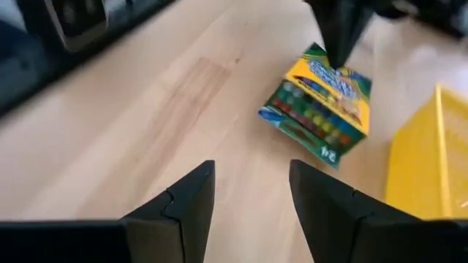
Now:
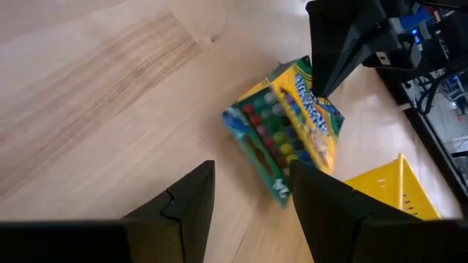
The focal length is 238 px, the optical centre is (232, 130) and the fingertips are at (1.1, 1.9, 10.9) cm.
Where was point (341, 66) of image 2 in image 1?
[347, 35]
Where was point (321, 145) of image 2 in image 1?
[351, 107]
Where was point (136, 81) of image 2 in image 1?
[195, 107]
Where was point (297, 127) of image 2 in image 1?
[320, 100]
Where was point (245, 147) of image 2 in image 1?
[285, 131]
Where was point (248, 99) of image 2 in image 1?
[274, 95]
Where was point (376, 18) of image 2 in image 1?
out of view
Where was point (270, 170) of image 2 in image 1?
[313, 143]
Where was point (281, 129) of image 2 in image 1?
[308, 106]
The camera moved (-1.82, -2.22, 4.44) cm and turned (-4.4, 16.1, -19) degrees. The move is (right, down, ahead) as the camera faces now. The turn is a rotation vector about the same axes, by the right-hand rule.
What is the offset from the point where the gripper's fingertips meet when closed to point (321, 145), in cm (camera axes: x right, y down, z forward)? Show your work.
In image 1: (351, 107)
Lens distortion: small
With the camera's turn undone = (351, 107) rotated by (4.4, -16.1, 19) degrees = (281, 118)
Parallax in x = 281 − 321 = -40 px
Pixels from centre = 281 − 232 = 49 px
Depth = (focal length × move right − pixels from centre × move ahead) / parallax = (238 × (-1.82) − 49 × 4.44) / (-40) = (-433.16 − 217.56) / (-40) = -650.72 / (-40) = 16.3 cm
Right of the camera = (x − centre x) × depth / focal length = (321 − 232) × 16.3 / 238 = 6.1 cm
Down from the camera = (y − centre y) × depth / focal length = (145 − 130) × 16.3 / 238 = 1.0 cm
Offset = (right, down, depth) − fingertips = (6.1, 1.0, 16.3) − (1.1, 1.9, 10.9) = (5.0, -0.9, 5.4) cm
Between the fingers? no
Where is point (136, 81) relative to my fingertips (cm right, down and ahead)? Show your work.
In image 1: (195, 107)
Lens distortion: small
With the camera's turn undone = (195, 107) rotated by (4.4, -16.1, 19) degrees = (136, 62)
Parallax in y = 62 − 81 = -19 px
Pixels from centre = 62 − 130 = -68 px
Depth = (focal length × move down − pixels from centre × move ahead) / parallax = (238 × (-2.22) − (-68) × 4.44) / (-19) = (-528.36 − (-301.92)) / (-19) = -226.44 / (-19) = 11.9 cm
Right of the camera = (x − centre x) × depth / focal length = (136 − 232) × 11.9 / 238 = -4.8 cm
Down from the camera = (y − centre y) × depth / focal length = (81 − 130) × 11.9 / 238 = -2.5 cm
Offset = (right, down, depth) − fingertips = (-4.8, -2.5, 11.9) − (1.1, 1.9, 10.9) = (-5.9, -4.4, 1.0) cm
Between the fingers? no
